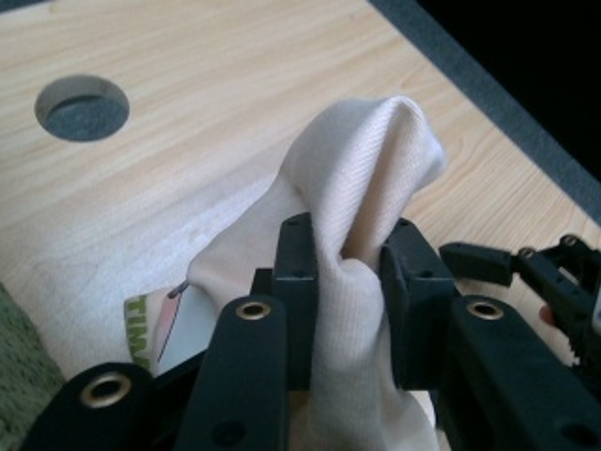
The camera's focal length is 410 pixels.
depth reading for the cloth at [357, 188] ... 3.5 inches
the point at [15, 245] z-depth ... 7.9 inches
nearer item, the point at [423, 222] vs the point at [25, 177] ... the point at [25, 177]
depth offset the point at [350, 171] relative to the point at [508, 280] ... -5.4 inches
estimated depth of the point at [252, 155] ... 10.1 inches
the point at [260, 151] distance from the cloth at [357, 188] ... 7.1 inches
